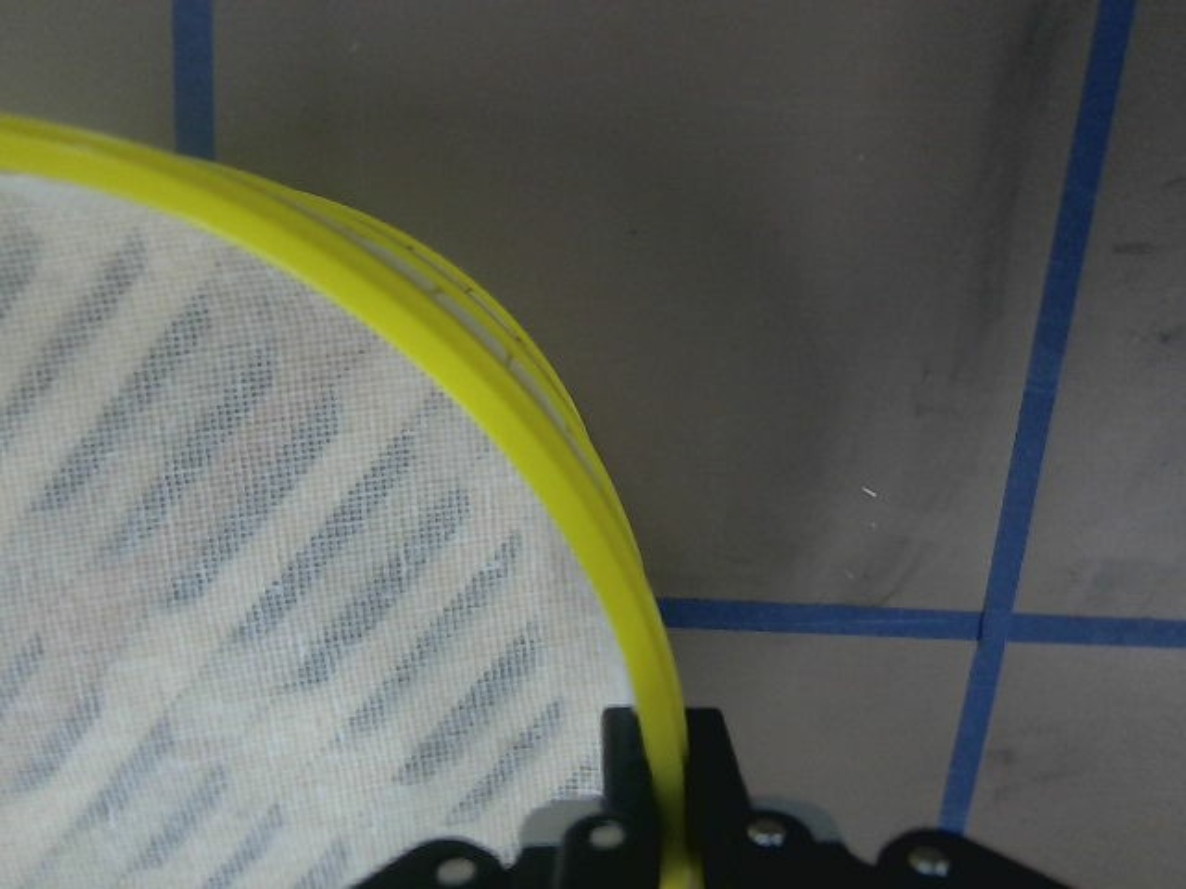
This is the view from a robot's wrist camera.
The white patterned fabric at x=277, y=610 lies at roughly 17.0 cm from the camera.
